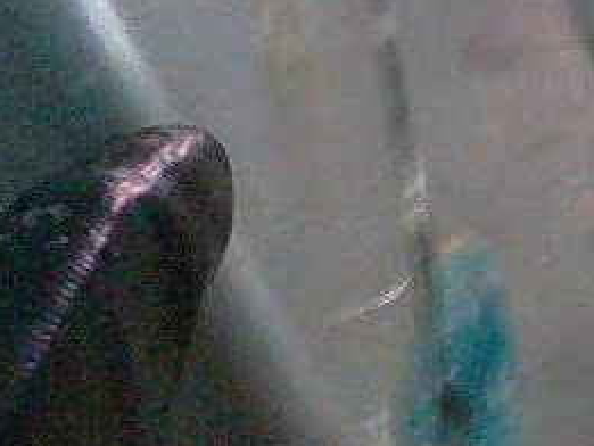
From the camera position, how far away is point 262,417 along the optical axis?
0.122 metres

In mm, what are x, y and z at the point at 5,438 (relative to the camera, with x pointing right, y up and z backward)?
(-18, -14, -65)

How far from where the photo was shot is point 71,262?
7.4 cm

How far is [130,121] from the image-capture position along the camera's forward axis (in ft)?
0.347

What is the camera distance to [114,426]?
78 millimetres

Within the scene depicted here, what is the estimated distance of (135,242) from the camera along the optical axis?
0.268 feet

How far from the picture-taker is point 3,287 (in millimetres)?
73

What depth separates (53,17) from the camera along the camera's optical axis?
101 millimetres

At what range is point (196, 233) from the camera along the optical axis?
9.4cm

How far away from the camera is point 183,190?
0.091m
